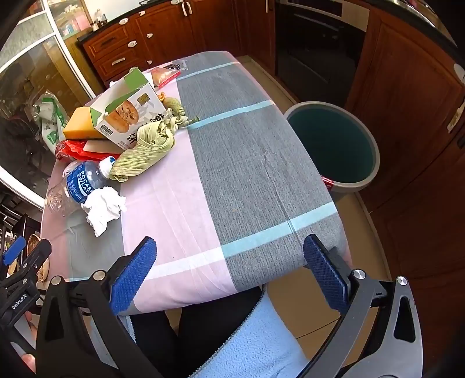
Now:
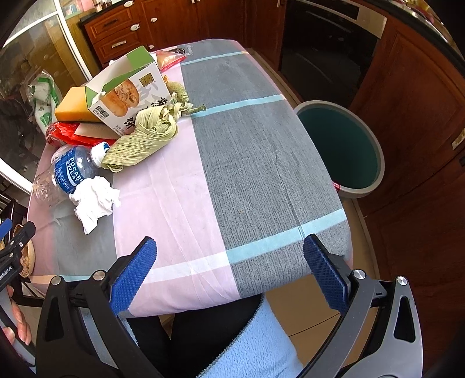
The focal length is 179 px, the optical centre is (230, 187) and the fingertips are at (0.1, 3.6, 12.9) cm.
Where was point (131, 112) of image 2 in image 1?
[132, 128]
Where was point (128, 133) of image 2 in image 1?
[131, 147]
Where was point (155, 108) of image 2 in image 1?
[153, 123]
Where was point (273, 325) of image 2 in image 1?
[272, 321]
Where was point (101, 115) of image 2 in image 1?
[106, 133]
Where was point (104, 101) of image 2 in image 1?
[108, 120]
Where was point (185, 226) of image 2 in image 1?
[185, 226]
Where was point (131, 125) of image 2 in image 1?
[133, 140]
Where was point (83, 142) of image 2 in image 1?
[92, 157]
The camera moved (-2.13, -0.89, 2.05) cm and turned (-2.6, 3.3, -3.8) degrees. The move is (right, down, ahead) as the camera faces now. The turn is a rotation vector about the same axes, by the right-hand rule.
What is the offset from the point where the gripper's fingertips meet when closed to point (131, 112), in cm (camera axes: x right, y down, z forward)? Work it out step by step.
Match in image 1: (132, 128)
Lens distortion: too large to triangulate
Depth by eye ≈ 19.6 cm
Right of the camera ≈ -13.1 cm
Down from the camera ≈ -9.9 cm
Offset = (right, down, depth) - fingertips = (-13.1, -9.9, 19.6) - (0.1, 3.6, 12.9) = (-13.2, -13.5, 6.7) cm
Between the fingers? no
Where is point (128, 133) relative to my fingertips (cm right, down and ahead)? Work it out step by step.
Match in image 1: (131, 147)
Lens distortion: too large to triangulate
Depth by eye ≈ 22.5 cm
Right of the camera ≈ -15.1 cm
Down from the camera ≈ -8.1 cm
Offset = (right, down, depth) - fingertips = (-15.1, -8.1, 22.5) - (0.1, 3.6, 12.9) = (-15.2, -11.7, 9.6) cm
Between the fingers? no
